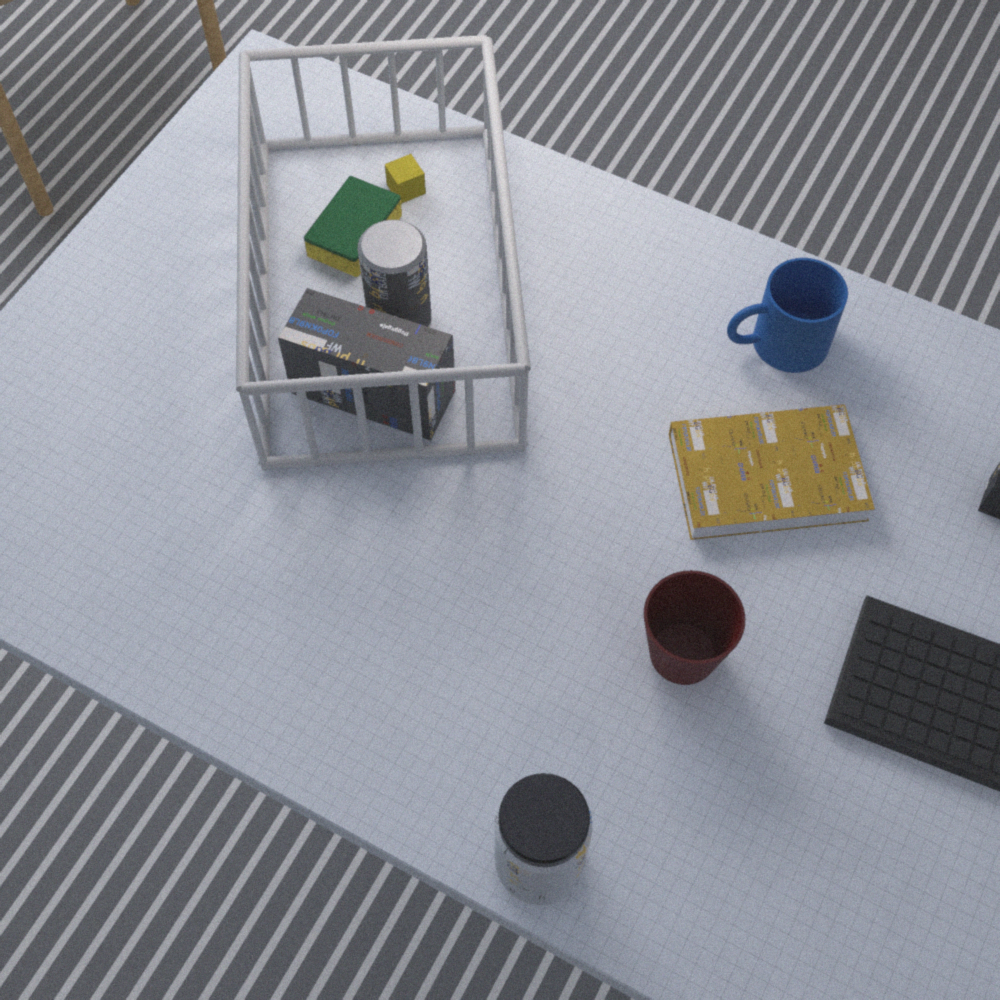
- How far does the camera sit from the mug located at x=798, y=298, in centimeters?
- ~140 cm
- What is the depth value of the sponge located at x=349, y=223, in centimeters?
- ~143 cm
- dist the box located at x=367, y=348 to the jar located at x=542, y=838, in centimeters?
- ~50 cm
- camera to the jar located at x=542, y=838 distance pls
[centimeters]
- ~102 cm
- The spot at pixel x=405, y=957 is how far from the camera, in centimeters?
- ~180 cm
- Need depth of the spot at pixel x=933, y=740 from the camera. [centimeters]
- ~118 cm
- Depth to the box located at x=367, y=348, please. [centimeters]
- ~128 cm
